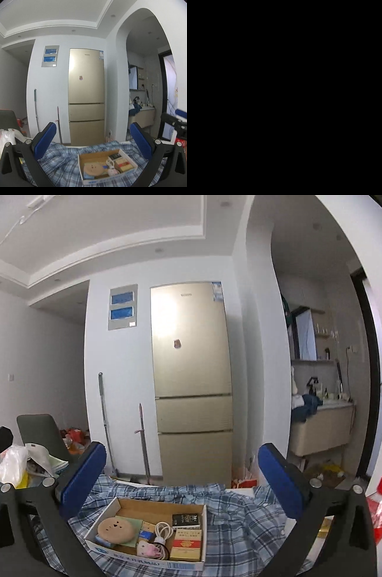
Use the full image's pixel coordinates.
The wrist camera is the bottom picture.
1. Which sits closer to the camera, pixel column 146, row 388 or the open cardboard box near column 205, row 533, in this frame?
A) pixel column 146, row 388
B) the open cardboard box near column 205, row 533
B
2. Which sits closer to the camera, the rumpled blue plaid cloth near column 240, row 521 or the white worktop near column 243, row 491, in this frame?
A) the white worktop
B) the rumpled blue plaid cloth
B
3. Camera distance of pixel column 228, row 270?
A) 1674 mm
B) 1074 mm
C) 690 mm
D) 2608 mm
A
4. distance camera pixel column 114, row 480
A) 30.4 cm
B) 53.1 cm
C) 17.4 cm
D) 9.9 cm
B
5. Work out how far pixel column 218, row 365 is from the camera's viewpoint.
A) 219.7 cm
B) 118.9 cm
B
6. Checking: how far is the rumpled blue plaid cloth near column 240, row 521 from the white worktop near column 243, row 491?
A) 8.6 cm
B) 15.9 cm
B
